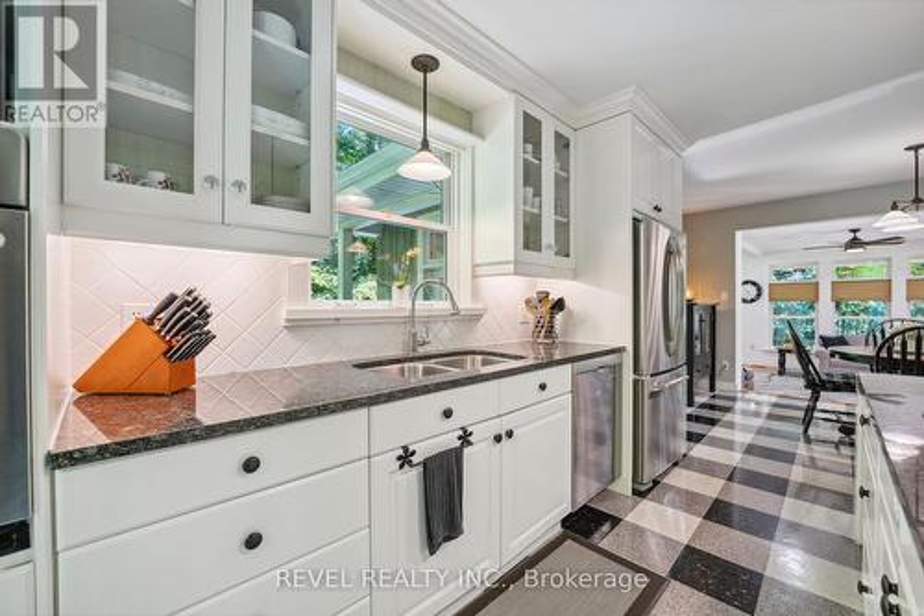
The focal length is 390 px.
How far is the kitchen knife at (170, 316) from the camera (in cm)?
114.5
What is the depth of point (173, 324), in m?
1.142
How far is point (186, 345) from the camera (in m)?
1.160
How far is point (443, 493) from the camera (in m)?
1.354
